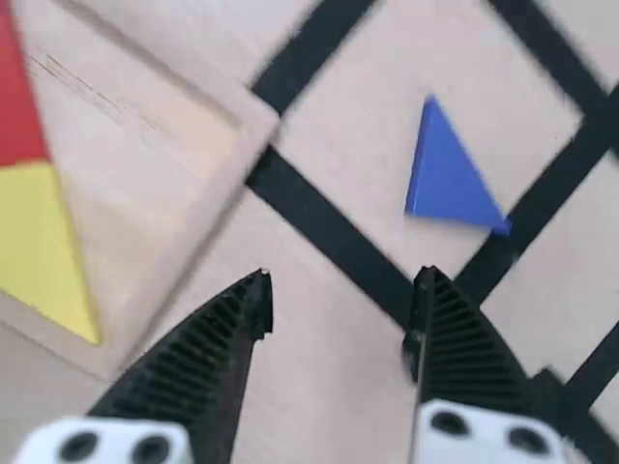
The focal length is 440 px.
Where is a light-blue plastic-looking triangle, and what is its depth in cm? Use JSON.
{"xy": [448, 188], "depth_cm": 18.3}
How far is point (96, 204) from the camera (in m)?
0.172
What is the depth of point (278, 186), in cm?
18.1
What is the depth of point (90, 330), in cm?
17.3
